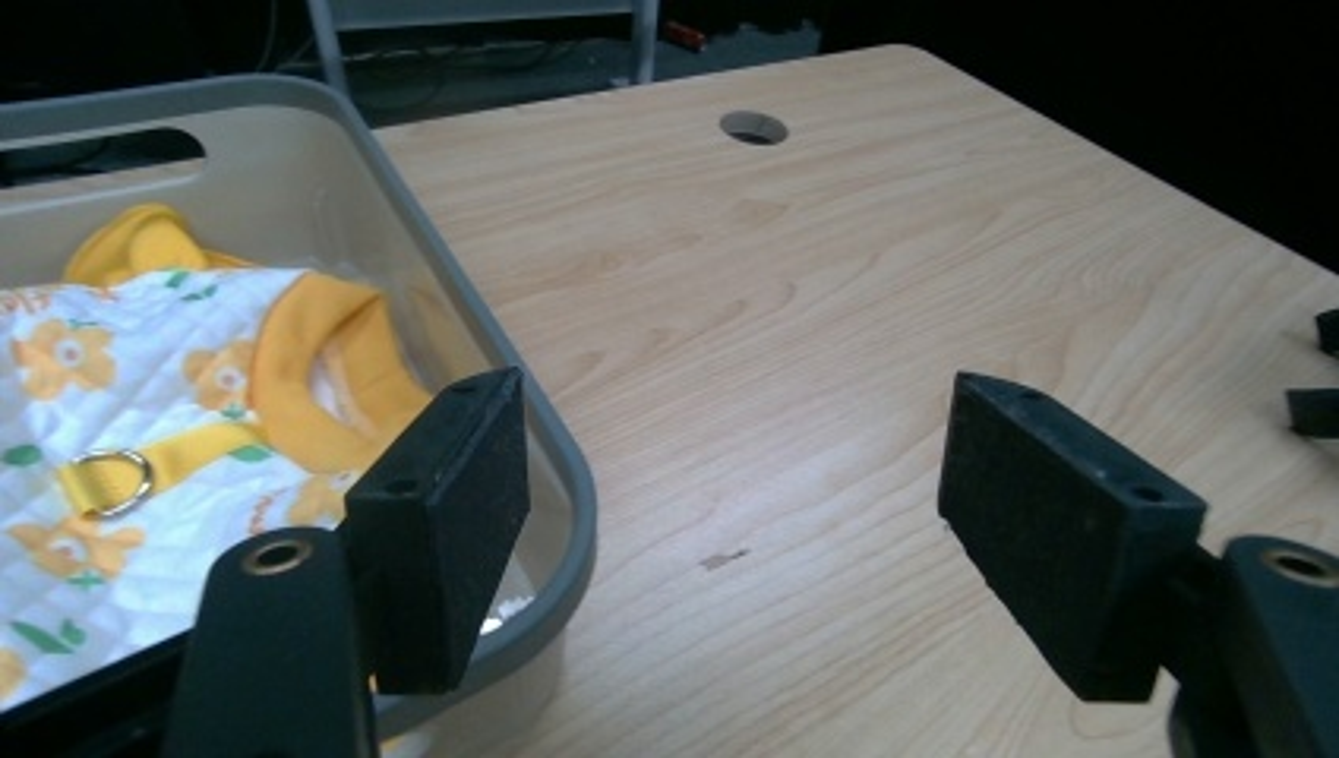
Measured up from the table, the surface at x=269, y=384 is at 0.029 meters.
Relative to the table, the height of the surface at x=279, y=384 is 0.027 meters.
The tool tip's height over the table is 0.140 meters.
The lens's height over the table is 0.227 meters.
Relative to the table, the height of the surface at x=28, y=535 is 0.043 meters.
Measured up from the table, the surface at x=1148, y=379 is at 0.000 meters.
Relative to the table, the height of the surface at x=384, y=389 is 0.021 meters.
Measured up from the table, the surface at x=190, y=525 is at 0.029 meters.
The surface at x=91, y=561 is 0.036 meters above the table.
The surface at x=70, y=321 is 0.055 meters above the table.
